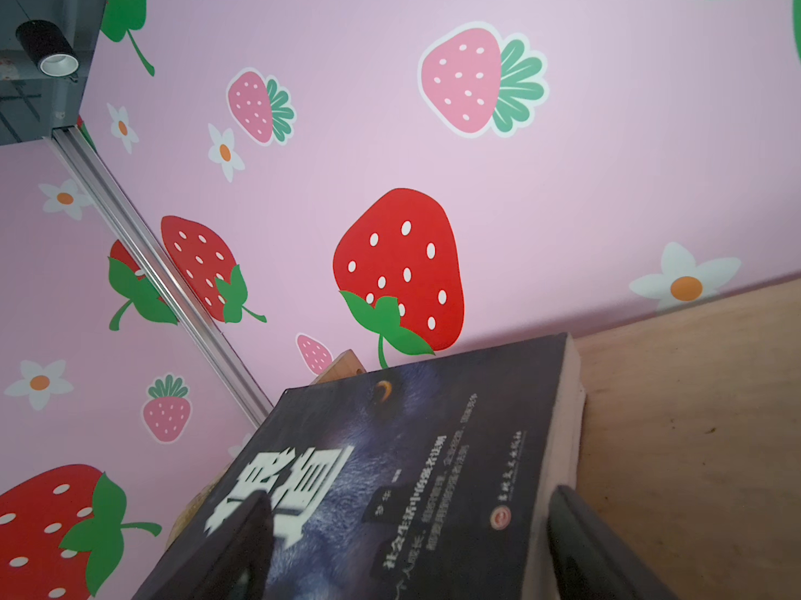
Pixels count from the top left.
Would the black book at 411,465 remain out ahead of the end effector after it moves 10 centimeters forward? Yes or no?
=> no
